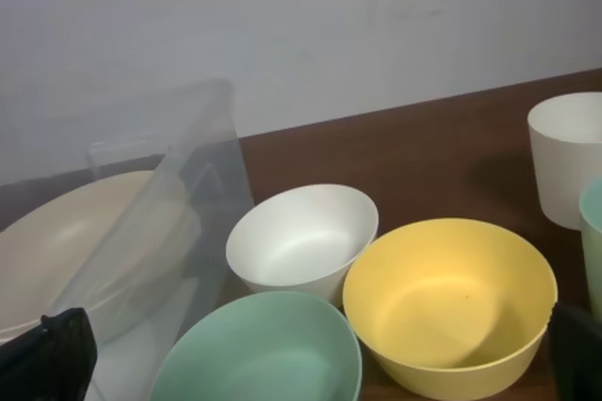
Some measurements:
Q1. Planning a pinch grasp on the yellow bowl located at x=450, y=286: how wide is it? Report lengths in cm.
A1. 11.7

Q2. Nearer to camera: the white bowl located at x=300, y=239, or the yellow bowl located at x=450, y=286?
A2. yellow bowl

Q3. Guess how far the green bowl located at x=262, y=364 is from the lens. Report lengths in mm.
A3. 296

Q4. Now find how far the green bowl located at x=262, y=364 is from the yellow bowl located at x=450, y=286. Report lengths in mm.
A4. 139

